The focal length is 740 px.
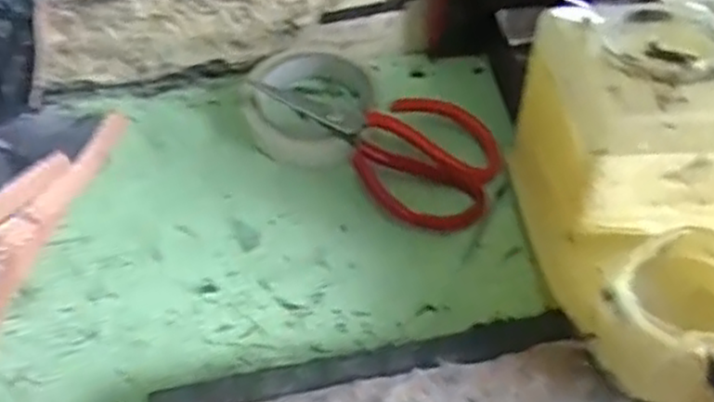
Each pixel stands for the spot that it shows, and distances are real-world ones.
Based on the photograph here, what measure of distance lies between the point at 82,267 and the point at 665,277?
348mm

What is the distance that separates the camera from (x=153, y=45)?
529mm

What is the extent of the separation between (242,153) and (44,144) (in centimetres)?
12.9

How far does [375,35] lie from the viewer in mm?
545

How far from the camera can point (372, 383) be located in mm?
382

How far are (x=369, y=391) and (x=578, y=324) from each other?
11.9 centimetres

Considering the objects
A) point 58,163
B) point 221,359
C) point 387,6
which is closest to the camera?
point 221,359

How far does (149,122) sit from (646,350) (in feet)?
1.187

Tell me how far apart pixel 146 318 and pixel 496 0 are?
34.7cm

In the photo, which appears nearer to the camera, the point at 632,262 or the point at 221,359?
the point at 632,262

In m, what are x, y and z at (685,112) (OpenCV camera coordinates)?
(0.157, -0.042, 0.354)

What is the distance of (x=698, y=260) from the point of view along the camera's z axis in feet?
1.293

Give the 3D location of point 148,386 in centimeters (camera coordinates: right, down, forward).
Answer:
(-11.7, 10.4, 40.9)

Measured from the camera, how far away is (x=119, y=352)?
0.422 metres

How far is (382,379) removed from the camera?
1.259ft

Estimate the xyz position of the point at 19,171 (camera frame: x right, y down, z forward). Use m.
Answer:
(-0.211, -0.019, 0.459)

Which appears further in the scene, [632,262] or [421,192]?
[421,192]

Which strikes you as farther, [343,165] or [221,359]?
[343,165]

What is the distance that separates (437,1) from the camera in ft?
1.770

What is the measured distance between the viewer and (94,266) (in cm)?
46.1

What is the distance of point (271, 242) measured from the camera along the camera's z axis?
0.471 meters

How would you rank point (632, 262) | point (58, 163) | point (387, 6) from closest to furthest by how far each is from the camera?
point (632, 262) < point (58, 163) < point (387, 6)
